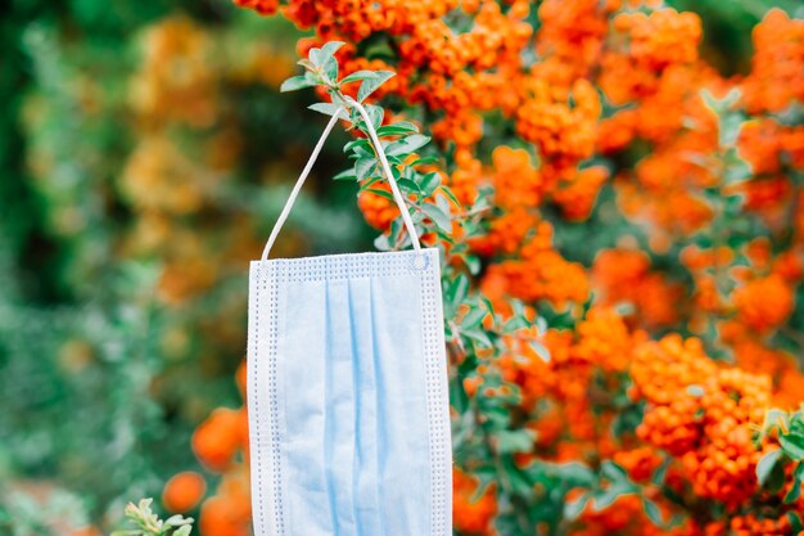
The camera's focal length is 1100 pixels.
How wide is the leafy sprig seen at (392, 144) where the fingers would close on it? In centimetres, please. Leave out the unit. 4.8
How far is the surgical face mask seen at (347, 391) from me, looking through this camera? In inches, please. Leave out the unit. 21.4
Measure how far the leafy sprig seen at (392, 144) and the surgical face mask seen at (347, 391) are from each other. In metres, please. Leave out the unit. 0.127
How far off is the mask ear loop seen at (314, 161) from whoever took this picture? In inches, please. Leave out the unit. 21.8
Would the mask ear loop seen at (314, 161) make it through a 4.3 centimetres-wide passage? no
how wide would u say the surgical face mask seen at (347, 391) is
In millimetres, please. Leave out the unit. 95
